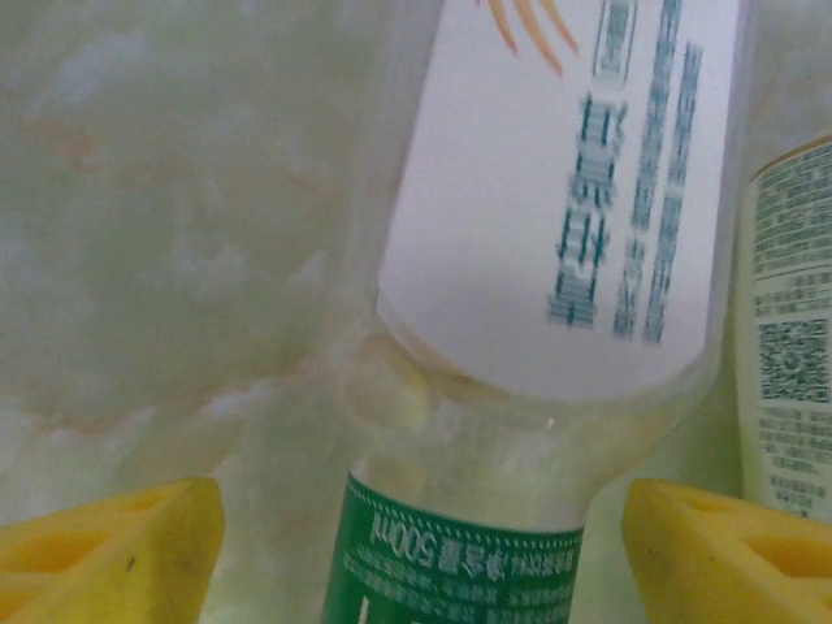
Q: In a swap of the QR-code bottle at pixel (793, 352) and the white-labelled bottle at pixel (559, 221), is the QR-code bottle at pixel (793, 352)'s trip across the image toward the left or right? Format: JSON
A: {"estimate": "left"}
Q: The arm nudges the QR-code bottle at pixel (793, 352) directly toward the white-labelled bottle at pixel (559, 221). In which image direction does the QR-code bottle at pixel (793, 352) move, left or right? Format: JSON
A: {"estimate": "left"}
